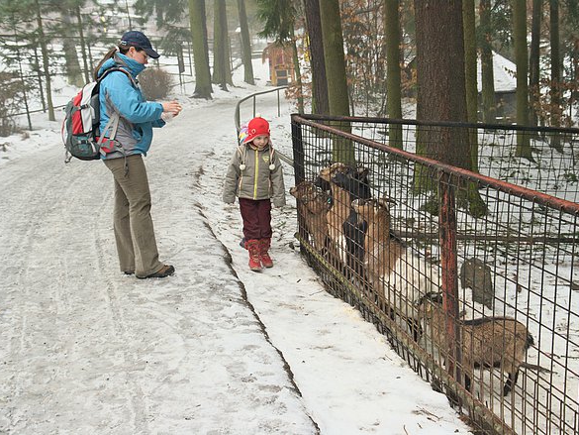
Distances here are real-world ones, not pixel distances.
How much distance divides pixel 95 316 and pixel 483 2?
16538 mm

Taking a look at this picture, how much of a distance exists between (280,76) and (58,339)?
4775 centimetres

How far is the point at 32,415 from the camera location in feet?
11.5

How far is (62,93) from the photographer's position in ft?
102

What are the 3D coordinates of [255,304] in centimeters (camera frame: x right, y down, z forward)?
(-29, 75, 554)

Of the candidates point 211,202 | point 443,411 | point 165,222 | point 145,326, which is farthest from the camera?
point 211,202

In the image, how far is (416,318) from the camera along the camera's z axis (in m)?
4.46

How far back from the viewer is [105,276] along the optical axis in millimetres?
5740

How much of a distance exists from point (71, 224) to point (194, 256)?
2173mm

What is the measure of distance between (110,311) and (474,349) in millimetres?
2692

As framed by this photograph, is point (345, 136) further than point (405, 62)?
No

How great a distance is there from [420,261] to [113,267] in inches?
116

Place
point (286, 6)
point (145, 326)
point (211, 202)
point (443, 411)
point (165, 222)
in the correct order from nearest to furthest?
point (443, 411) → point (145, 326) → point (165, 222) → point (211, 202) → point (286, 6)

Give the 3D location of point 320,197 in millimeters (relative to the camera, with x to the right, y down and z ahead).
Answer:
(301, -194, 6336)

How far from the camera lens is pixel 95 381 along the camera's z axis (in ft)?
12.7

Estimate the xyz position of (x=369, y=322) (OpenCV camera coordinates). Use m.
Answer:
(0.66, 0.86, 5.29)

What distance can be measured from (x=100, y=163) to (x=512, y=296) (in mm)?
8215

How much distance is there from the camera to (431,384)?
13.7 ft

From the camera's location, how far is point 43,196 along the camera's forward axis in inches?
364

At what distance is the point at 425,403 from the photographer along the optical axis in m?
3.91

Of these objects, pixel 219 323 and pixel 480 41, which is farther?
pixel 480 41

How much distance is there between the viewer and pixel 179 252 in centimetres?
637
